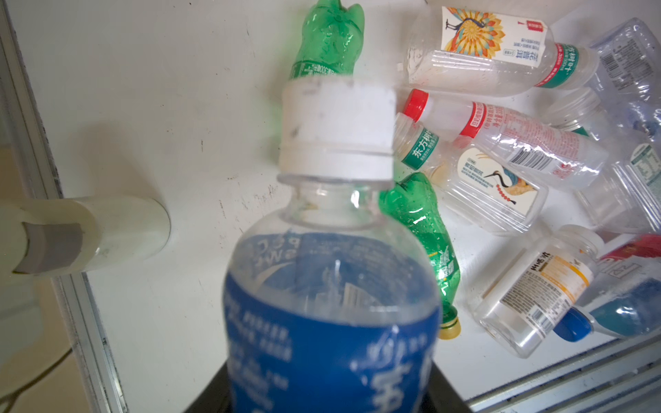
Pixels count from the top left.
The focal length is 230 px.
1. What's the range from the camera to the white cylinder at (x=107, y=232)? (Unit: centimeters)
17.5 cm
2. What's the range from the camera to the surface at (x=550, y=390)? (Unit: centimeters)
29.3 cm
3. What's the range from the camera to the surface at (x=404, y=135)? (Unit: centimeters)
23.2 cm
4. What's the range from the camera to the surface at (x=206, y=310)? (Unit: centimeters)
25.1 cm
